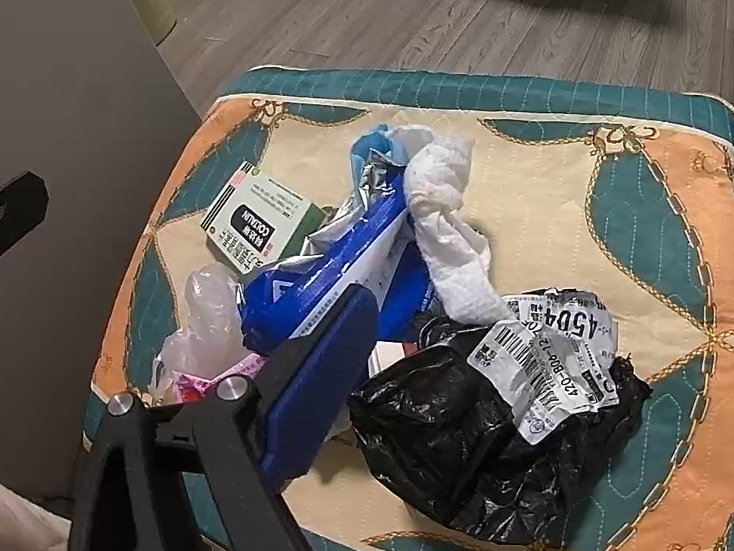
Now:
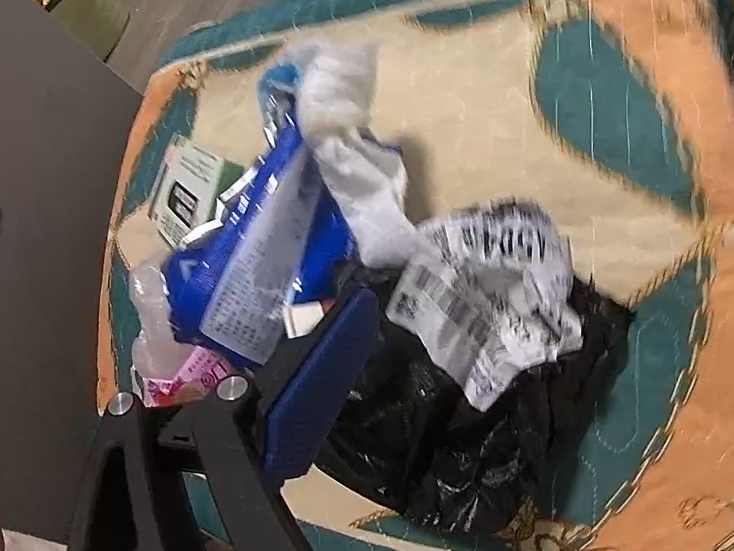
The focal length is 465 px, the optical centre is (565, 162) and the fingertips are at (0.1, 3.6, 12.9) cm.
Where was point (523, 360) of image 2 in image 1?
[572, 409]
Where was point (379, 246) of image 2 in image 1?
[466, 306]
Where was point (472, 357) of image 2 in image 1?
[529, 403]
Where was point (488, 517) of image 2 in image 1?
[520, 533]
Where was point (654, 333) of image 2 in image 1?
[663, 408]
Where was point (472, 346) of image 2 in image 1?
[531, 395]
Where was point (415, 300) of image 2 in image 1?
[493, 351]
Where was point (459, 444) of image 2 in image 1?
[501, 473]
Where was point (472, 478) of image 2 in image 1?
[514, 499]
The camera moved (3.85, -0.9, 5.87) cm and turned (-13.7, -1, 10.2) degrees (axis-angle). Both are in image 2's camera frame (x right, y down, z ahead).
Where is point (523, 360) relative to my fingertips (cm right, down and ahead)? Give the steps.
In image 1: (572, 409)
Lens distortion: too large to triangulate
Depth by eye ≈ 16.1 cm
Right of the camera ≈ -1.6 cm
Down from the camera ≈ 7.3 cm
Offset = (right, down, depth) - fingertips = (-1.6, 7.3, 16.1) - (0.1, 3.6, 12.9) = (-1.7, 3.7, 3.2) cm
Between the fingers? no
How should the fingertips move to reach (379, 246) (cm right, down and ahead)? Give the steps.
In image 1: (466, 306)
Lens distortion: too large to triangulate
Depth by eye ≈ 17.4 cm
Right of the camera ≈ -7.5 cm
Down from the camera ≈ 3.4 cm
Offset = (right, down, depth) - fingertips = (-7.5, 3.4, 17.4) - (0.1, 3.6, 12.9) = (-7.6, -0.2, 4.5) cm
Between the fingers? no
